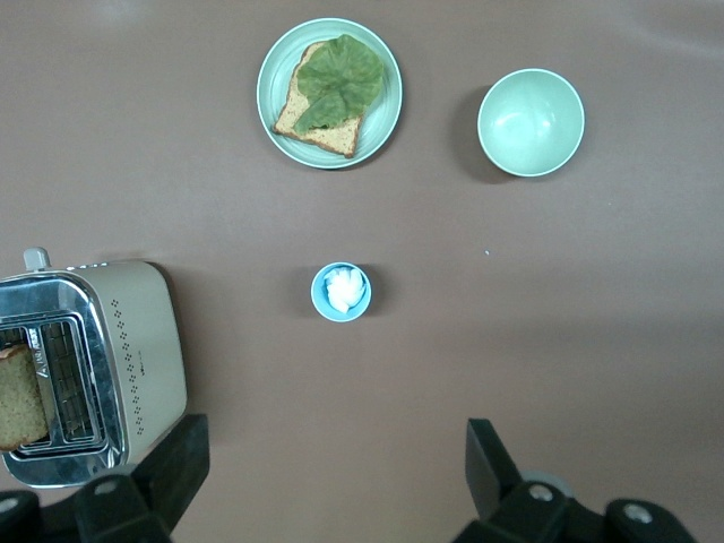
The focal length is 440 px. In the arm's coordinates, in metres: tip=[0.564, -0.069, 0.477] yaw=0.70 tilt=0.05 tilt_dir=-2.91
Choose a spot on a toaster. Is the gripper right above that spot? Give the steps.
Toaster: at (96, 322)
Going straight down, the gripper lands at: (374, 297)
Error right in the image: about -0.307 m
Error up in the image: about -0.004 m
Image right, in the arm's axes = (cos(yaw), sin(yaw)) = (cos(0.70), sin(0.70)) = (0.765, 0.644)
Image up, in the arm's axes = (-sin(yaw), cos(yaw)) = (-0.644, 0.765)
Move = error right * image right + error up * image up = -0.307 * (0.765, 0.644) + (-0.004) * (-0.644, 0.765) = (-0.232, -0.201) m
Goal = tip + move = (0.564, -0.069) + (-0.232, -0.201) = (0.332, -0.270) m
Distance to move = sqrt((-0.232)^2 + (-0.201)^2) = 0.307 m
Lined up (within 0.02 m)? 0.307 >= 0.02, so no
